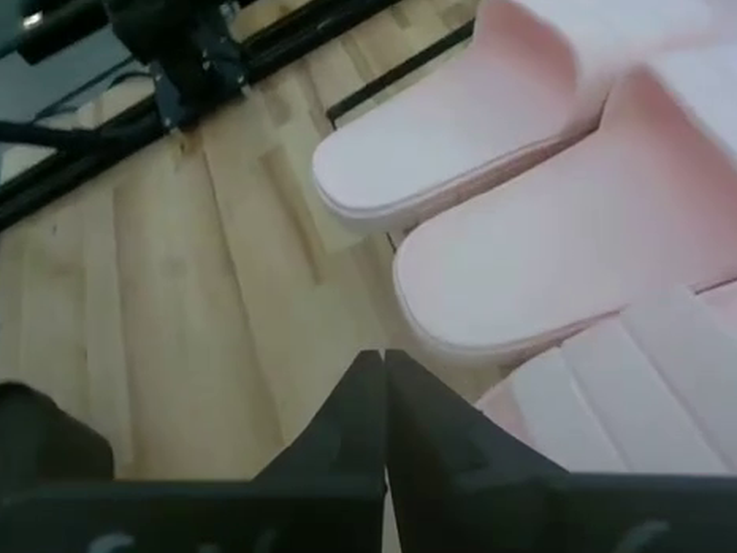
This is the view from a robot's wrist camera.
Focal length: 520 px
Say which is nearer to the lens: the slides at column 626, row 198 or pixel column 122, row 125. The slides at column 626, row 198.
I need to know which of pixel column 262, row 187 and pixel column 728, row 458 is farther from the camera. Pixel column 262, row 187.
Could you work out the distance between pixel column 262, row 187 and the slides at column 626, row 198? Approximately 41 centimetres.
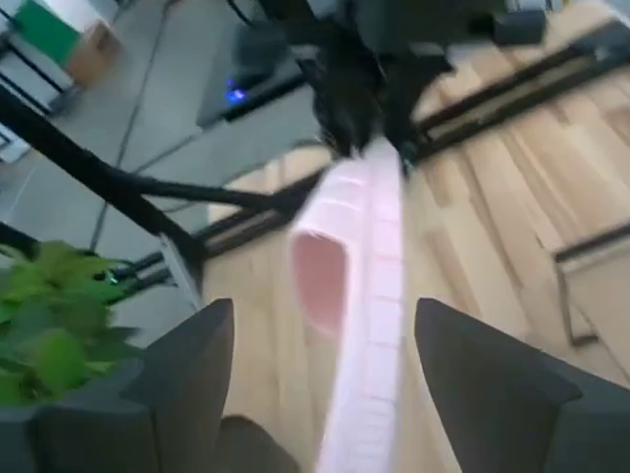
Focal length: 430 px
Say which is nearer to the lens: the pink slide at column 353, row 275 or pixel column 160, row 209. The pink slide at column 353, row 275.
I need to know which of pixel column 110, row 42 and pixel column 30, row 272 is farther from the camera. Pixel column 110, row 42.
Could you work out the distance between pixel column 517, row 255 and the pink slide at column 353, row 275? Approximately 38 centimetres.
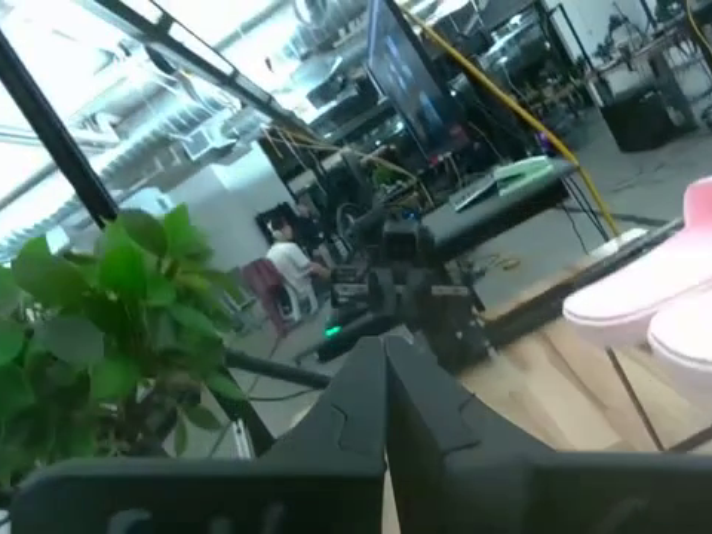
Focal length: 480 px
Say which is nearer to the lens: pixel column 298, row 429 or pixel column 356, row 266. Pixel column 298, row 429.
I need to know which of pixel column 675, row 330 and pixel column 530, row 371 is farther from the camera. Pixel column 530, row 371.
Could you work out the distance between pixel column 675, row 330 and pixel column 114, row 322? Approximately 32 centimetres.
